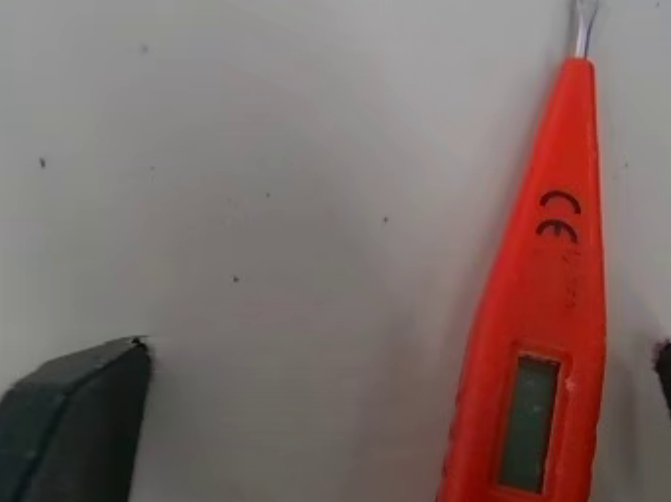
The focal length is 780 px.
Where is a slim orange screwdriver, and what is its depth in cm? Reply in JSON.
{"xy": [520, 440], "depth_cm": 9.2}
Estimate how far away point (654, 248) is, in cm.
10.4
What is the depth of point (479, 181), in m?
0.11
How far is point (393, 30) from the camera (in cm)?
11.5
